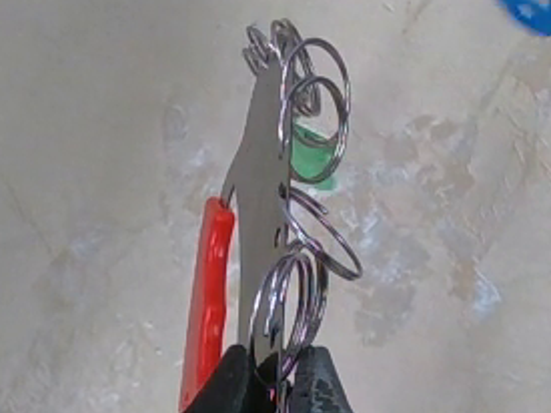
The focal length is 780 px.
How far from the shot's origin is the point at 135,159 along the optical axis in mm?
434

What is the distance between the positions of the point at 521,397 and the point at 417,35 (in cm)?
20.3

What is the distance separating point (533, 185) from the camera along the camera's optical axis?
0.408 m

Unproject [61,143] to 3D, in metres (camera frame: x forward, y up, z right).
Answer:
(0.440, 0.035, -0.118)

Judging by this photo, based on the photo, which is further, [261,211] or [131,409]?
[131,409]

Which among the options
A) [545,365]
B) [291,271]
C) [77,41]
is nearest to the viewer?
[291,271]

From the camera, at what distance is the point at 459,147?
416 millimetres

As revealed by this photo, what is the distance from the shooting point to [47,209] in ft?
1.419

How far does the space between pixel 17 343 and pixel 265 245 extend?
11.79 inches

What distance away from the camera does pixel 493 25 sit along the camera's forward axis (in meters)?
0.430

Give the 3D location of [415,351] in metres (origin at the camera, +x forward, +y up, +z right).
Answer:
(0.395, -0.075, 0.072)

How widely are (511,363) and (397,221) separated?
0.308 ft

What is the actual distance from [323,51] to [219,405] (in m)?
0.346

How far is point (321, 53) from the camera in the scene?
1.432ft

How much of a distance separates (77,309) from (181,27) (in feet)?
0.548

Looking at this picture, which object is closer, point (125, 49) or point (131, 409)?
point (131, 409)

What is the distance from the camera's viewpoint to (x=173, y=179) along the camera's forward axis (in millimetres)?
429

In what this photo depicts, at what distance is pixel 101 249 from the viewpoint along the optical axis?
42.4cm

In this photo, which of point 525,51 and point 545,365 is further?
point 525,51

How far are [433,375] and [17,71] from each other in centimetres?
28.6

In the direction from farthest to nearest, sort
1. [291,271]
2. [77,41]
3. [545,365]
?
[77,41]
[545,365]
[291,271]

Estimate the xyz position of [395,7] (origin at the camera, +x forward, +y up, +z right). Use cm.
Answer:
(43.8, 11.2, 6.8)

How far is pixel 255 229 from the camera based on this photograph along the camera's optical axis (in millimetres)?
169
